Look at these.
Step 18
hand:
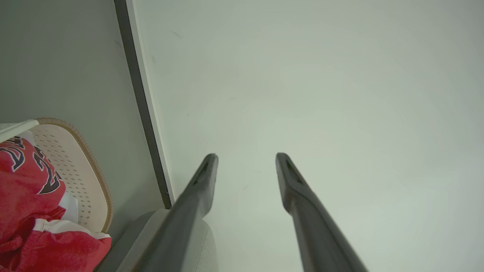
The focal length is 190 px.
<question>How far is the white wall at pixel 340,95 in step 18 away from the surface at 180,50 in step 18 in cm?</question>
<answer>56.6</answer>
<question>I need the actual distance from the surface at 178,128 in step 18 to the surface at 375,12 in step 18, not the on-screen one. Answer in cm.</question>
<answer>76.3</answer>
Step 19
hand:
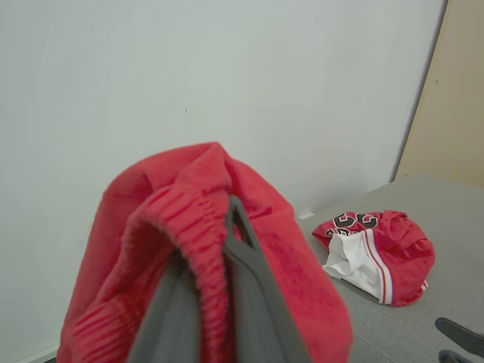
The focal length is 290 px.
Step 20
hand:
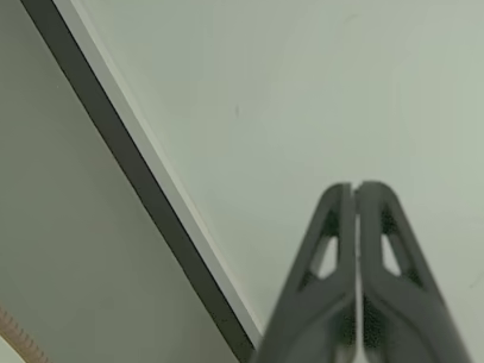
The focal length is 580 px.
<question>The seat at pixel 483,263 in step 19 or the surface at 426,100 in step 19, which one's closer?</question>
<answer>seat at pixel 483,263 in step 19</answer>
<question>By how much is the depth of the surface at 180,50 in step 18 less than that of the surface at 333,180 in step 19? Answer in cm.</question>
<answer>65.8</answer>
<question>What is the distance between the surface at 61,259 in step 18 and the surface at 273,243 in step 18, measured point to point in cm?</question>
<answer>97.8</answer>
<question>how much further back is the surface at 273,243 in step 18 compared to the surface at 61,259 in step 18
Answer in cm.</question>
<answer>74.1</answer>
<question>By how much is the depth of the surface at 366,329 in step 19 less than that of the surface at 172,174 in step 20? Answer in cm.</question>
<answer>36.3</answer>
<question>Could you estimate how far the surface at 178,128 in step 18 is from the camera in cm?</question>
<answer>76.1</answer>
